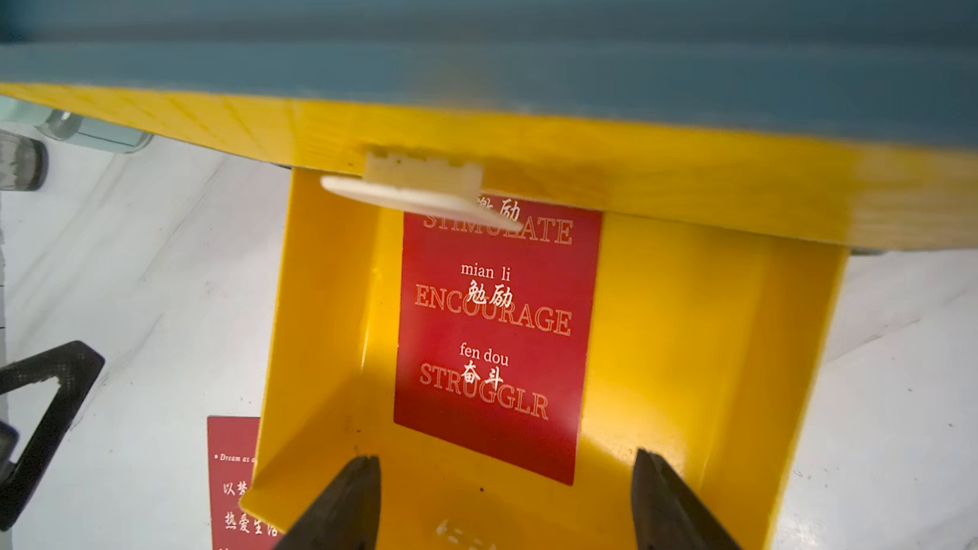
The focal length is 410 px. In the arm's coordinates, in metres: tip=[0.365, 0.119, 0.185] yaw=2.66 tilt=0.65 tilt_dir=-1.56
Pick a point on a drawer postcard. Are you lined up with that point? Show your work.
Drawer postcard: at (493, 338)
Going straight down, the gripper lands at: (576, 390)
Error right in the picture ≈ -0.040 m
Error up in the picture ≈ 0.020 m
Picture right, in the arm's axes = (cos(yaw), sin(yaw)) = (cos(2.66), sin(2.66)) = (-0.886, 0.463)
Picture up, in the arm's axes = (-sin(yaw), cos(yaw)) = (-0.463, -0.886)
Move = error right × picture right + error up × picture up = -0.040 × (-0.886, 0.463) + 0.020 × (-0.463, -0.886) = (0.026, -0.036) m
Target = tip + move = (0.365, 0.119) + (0.026, -0.036) = (0.391, 0.083) m
Length of the move = √(0.026² + (-0.036)²) = 0.044 m
Lined up (within 0.02 m)? 0.044 ≥ 0.02, so no
